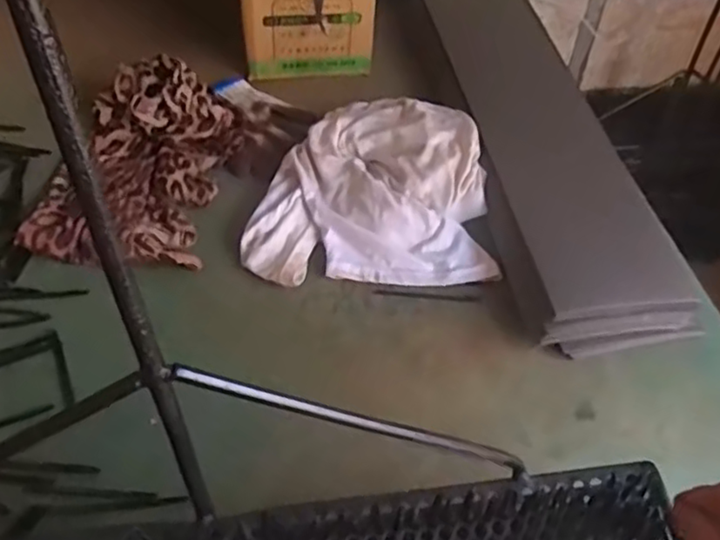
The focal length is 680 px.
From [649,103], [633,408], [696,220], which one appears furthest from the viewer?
[696,220]

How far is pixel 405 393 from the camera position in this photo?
0.593 meters

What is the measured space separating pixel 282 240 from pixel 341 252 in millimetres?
60

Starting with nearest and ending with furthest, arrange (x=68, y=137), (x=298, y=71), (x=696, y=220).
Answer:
(x=68, y=137) < (x=298, y=71) < (x=696, y=220)

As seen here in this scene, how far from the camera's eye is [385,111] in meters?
0.766

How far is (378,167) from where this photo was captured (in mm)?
713

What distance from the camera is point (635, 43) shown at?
1290 millimetres

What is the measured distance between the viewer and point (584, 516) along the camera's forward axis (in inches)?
17.20

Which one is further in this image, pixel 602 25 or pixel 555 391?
pixel 602 25

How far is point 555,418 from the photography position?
579mm

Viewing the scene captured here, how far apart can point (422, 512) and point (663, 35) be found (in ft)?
3.883

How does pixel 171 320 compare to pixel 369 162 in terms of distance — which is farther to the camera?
pixel 369 162

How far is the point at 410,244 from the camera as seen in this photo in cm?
68.3

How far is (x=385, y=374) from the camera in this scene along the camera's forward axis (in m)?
0.602

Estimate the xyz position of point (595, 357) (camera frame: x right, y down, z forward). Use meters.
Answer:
(0.219, 0.081, 0.622)

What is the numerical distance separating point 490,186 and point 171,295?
1.133 ft

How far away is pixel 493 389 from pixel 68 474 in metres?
0.351

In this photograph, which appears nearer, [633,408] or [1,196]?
[633,408]

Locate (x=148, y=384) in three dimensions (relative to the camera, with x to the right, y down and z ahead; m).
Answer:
(-0.095, 0.052, 0.308)

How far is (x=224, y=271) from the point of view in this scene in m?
0.666

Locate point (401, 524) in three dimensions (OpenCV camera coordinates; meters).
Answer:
(0.027, 0.161, 0.428)

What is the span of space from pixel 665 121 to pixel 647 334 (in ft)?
2.506

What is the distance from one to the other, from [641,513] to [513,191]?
439mm
